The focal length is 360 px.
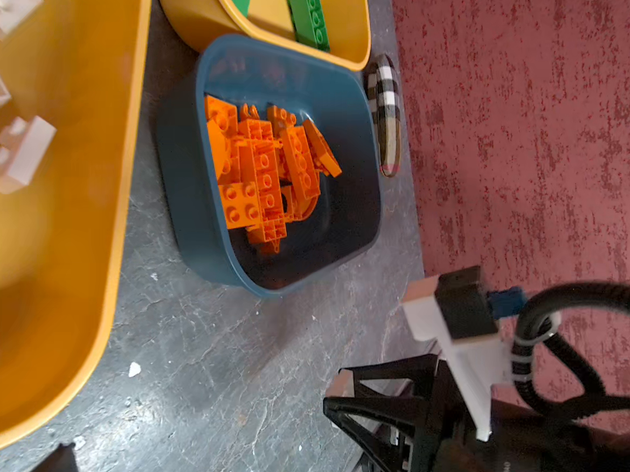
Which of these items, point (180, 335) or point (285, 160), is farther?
point (285, 160)

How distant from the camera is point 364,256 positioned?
0.521 metres

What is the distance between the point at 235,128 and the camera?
0.297 meters

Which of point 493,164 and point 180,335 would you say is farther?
point 493,164

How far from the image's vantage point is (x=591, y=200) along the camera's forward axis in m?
0.666

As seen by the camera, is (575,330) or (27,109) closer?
(27,109)

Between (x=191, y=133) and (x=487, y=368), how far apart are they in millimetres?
216

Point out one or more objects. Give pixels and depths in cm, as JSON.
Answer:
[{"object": "teal tray", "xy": [183, 209], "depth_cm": 23.3}]

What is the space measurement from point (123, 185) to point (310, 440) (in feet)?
1.088

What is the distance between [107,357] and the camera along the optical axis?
0.205 m

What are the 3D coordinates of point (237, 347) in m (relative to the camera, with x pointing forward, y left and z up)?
(0.302, 0.068, -0.091)

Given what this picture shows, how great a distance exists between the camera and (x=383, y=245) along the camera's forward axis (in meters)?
0.582

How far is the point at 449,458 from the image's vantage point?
92mm

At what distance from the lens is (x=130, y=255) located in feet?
0.737

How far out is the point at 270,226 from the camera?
316 mm

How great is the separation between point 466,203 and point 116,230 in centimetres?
70.5

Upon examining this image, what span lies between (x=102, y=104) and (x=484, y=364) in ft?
0.821

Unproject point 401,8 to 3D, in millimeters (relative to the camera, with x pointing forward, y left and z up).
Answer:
(738, -154, 398)
